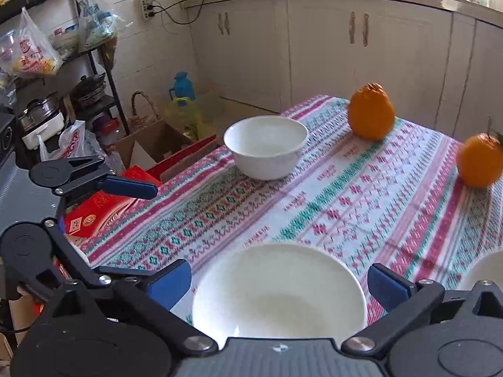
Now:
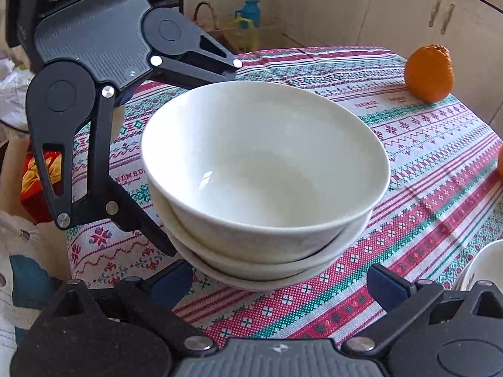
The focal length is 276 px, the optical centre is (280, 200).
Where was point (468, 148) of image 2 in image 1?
[427, 169]
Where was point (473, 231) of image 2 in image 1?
[454, 249]
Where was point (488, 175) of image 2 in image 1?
[452, 186]
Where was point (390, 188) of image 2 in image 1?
[373, 249]
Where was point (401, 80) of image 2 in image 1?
[347, 127]
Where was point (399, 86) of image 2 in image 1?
[348, 135]
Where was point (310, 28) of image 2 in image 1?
[244, 83]
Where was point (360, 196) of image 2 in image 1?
[354, 303]
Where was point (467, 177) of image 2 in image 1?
[435, 200]
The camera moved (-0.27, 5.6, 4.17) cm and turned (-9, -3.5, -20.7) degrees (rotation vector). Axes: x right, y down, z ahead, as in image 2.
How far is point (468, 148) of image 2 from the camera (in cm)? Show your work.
Same point in image 1: (427, 169)
Lens distortion: too large to triangulate
Depth ≈ 30.9 cm
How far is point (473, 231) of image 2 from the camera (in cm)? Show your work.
Same point in image 1: (454, 249)
Lens distortion: too large to triangulate
Depth ≈ 22.7 cm
